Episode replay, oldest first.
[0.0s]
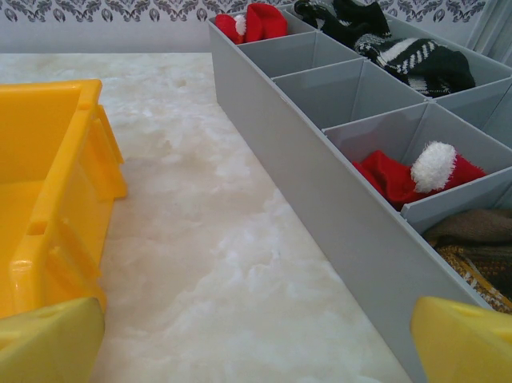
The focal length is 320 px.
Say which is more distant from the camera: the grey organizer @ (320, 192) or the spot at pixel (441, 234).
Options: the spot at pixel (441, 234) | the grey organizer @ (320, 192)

the grey organizer @ (320, 192)

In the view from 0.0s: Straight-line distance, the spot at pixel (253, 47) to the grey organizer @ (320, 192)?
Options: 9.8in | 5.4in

5.4in

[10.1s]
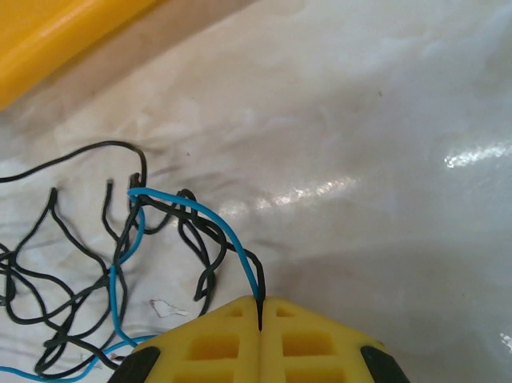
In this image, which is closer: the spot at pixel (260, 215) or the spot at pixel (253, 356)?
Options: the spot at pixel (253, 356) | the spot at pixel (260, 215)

the spot at pixel (253, 356)

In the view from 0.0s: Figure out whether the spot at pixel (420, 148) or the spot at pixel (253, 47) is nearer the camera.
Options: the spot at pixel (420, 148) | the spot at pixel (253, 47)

the spot at pixel (420, 148)

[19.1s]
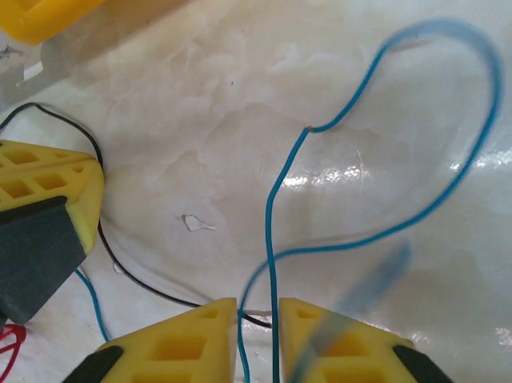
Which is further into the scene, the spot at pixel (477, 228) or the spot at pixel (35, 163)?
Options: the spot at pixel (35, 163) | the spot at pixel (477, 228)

the spot at pixel (35, 163)

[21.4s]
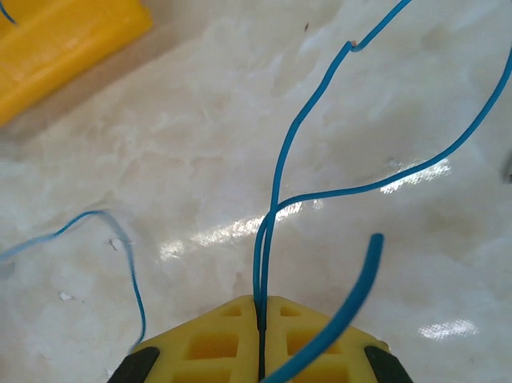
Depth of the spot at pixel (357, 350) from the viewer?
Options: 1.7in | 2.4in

2.4in

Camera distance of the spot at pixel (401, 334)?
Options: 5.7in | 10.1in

5.7in

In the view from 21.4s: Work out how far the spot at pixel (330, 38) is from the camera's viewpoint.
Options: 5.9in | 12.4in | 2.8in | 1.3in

5.9in

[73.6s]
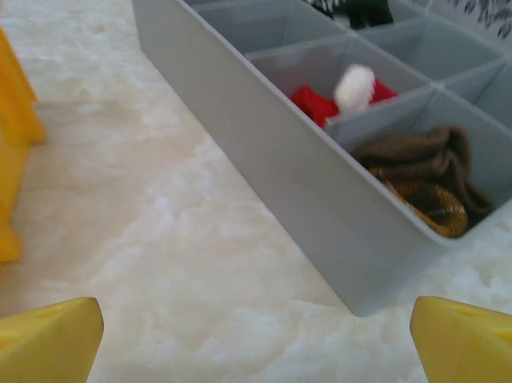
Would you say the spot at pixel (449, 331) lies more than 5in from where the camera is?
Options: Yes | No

No

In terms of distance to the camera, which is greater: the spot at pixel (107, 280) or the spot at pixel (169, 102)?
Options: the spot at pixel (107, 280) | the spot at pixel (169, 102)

the spot at pixel (169, 102)

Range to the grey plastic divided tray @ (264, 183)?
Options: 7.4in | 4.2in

7.4in

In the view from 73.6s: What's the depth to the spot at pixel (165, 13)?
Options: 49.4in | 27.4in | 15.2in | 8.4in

8.4in

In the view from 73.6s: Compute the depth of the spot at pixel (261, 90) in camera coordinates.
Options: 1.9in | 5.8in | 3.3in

5.8in

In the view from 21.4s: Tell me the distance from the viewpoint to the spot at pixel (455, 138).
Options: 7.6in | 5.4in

5.4in

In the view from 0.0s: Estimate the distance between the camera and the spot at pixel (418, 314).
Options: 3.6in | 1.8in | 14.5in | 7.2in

3.6in

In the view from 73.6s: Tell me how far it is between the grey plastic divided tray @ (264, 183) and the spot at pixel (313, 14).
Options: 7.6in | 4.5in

4.5in

